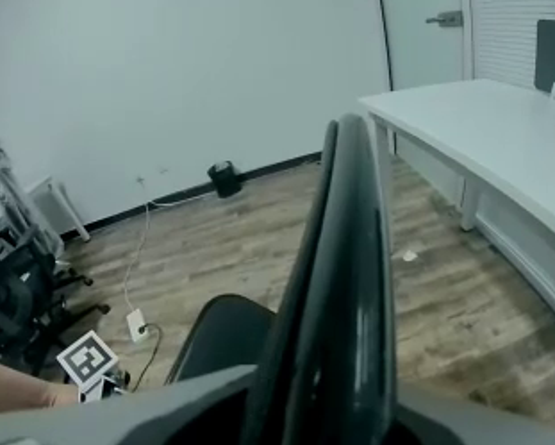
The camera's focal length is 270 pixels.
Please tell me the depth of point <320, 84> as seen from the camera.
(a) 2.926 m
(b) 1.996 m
b
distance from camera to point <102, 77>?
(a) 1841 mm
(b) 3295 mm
a
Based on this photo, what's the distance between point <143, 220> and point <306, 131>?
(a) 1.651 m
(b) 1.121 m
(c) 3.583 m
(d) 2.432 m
a
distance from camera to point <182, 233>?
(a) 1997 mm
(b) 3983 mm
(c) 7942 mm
a
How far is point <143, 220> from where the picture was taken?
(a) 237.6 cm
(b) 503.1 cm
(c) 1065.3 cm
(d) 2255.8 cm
a
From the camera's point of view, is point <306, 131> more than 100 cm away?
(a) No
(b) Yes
b
